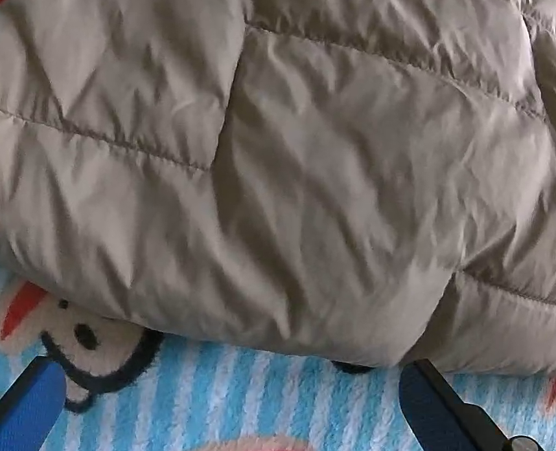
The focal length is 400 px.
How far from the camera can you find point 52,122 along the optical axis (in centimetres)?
12.2

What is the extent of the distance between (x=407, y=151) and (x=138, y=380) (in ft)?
0.445

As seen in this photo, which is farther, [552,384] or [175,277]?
[552,384]

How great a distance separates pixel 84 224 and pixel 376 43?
4.52 inches

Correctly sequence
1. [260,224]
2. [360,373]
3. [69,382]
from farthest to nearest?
[360,373] → [69,382] → [260,224]

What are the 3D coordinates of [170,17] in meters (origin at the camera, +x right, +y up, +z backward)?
(-0.037, 0.076, -0.128)

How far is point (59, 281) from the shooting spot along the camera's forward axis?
0.124 metres

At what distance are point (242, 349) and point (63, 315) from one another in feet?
0.259

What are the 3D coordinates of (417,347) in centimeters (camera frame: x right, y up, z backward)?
(5.4, -4.5, -14.0)

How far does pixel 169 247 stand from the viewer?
12.1 centimetres

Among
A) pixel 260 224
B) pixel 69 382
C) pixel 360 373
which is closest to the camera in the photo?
pixel 260 224

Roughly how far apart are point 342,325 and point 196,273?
0.049m

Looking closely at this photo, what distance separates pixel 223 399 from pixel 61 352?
72 mm

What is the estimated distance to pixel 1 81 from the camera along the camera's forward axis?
0.398ft

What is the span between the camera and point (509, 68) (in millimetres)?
129

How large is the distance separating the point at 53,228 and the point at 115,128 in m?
0.039

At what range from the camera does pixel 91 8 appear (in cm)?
12.6

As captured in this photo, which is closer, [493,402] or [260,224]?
[260,224]

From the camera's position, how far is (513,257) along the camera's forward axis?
12.4cm

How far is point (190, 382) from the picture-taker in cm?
15.5

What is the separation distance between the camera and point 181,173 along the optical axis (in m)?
0.123

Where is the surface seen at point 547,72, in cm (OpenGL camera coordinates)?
(11.7, 6.6, -13.4)
